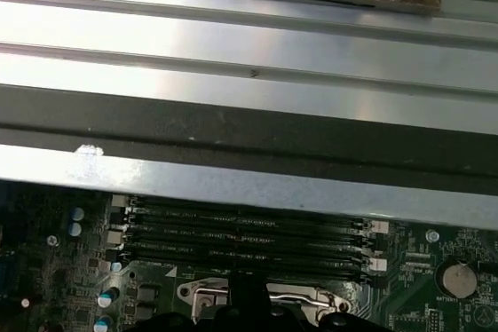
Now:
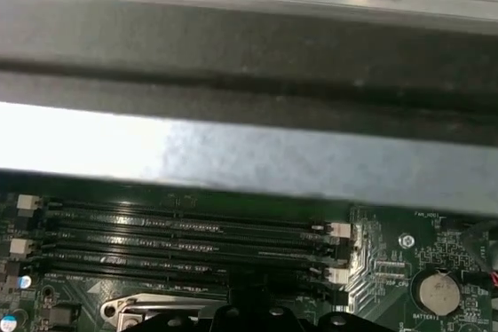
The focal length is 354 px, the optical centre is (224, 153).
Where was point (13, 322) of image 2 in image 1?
[108, 299]
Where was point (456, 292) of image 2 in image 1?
[474, 279]
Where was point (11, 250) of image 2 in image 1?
[109, 241]
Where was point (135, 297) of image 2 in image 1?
[206, 280]
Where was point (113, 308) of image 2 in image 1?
[187, 289]
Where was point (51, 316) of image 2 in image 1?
[139, 295]
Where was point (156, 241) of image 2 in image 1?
[223, 234]
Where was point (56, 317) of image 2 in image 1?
[142, 295]
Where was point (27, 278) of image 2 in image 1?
[118, 263]
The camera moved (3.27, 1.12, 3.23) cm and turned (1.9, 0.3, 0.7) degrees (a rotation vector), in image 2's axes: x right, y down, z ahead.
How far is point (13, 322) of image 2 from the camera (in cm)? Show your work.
Same point in image 1: (108, 299)
Lens distortion: small
Corrected for the turn = (108, 299) rotated by (-1.9, -0.3, -0.7) degrees = (106, 315)
Parallax in x = 106 - 13 = 93 px
Pixels from centre = 106 - 224 = -118 px
Depth = (focal length * move right - pixels from centre * move ahead) / parallax = (354 * 3.27 - (-118) * 3.23) / 93 = (1157.58 - (-381.14)) / 93 = 1538.72 / 93 = 16.5 cm
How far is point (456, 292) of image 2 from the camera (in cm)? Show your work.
Same point in image 1: (474, 279)
Lens distortion: small
Corrected for the turn = (474, 279) rotated by (-1.9, -0.3, -0.7) degrees = (476, 289)
Parallax in x = 476 - 456 = 20 px
Pixels from centre = 476 - 224 = 252 px
Depth = (focal length * move right - pixels from centre * move ahead) / parallax = (354 * 3.27 - 252 * 3.23) / 20 = (1157.58 - 813.96) / 20 = 343.62 / 20 = 17.2 cm
